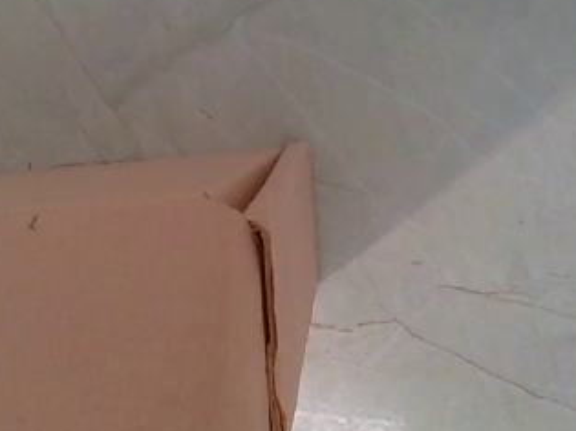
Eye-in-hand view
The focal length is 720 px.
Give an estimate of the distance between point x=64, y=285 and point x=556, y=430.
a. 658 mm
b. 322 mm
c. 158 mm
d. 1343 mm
c. 158 mm
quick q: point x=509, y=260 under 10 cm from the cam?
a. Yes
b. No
b. No
